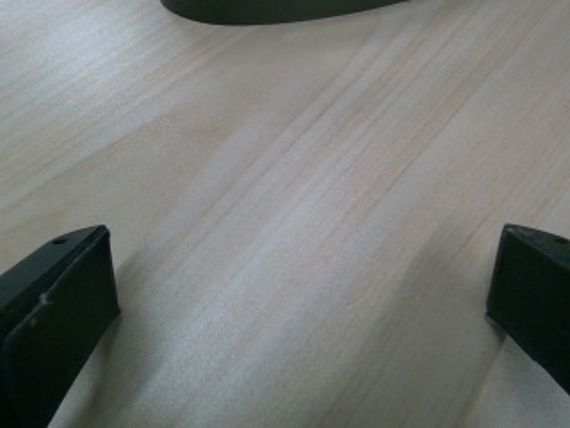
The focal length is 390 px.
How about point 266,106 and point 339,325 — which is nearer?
point 339,325

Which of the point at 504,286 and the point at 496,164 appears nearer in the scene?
the point at 504,286

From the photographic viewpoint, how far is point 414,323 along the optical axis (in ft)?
0.35

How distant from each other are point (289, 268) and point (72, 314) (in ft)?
0.19

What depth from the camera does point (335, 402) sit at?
97mm

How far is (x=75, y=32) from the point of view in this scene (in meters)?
0.14

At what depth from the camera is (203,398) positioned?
9.6cm

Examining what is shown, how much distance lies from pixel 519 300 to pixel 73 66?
15.4 cm

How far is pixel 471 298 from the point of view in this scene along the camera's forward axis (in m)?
0.11

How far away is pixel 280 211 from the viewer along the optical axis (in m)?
0.12

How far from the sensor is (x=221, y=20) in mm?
147

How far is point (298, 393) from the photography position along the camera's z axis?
0.320 feet

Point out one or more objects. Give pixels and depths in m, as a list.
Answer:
- table (287, 179): 0.122 m

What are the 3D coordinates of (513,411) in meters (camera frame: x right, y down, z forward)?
(0.057, 0.049, 0.098)

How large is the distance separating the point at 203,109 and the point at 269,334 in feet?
0.25

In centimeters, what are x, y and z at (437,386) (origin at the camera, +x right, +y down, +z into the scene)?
(3.9, 4.4, 10.0)

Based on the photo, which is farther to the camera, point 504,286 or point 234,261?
point 234,261
